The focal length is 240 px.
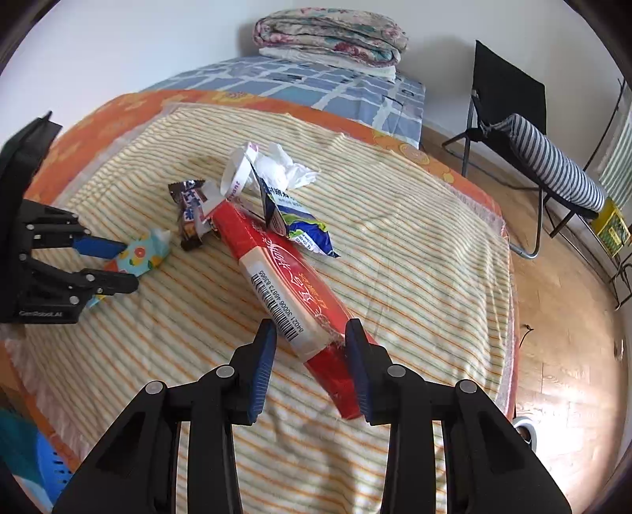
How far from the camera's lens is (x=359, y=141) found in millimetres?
333

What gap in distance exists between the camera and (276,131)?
1.030ft

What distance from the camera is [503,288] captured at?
23.1 centimetres

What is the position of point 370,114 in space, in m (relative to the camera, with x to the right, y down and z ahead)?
(0.145, -0.361, 0.498)

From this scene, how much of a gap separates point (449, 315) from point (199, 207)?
9.85 inches

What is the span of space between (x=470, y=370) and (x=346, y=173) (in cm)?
25.5

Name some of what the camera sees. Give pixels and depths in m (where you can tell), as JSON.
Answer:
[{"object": "long red box", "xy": [292, 292], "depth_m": 0.118}, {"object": "orange sheet", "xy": [119, 111]}, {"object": "wooden floor", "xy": [565, 316]}, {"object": "blue basket", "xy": [43, 465]}, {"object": "folded quilt", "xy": [331, 36]}]

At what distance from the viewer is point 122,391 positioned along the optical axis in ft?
0.395

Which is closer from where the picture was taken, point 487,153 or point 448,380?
point 448,380

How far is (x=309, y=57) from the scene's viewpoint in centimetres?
85.1

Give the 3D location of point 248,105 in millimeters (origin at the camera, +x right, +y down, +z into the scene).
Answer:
(-123, -309, 396)

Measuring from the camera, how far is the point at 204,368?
0.478 ft

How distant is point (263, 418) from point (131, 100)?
83.8 centimetres

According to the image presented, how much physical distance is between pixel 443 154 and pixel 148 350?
1459mm

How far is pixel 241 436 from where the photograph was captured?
125mm

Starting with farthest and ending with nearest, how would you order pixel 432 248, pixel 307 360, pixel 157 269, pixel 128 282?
1. pixel 432 248
2. pixel 157 269
3. pixel 128 282
4. pixel 307 360

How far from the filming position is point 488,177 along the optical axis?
1086 mm

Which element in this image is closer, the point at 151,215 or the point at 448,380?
the point at 448,380
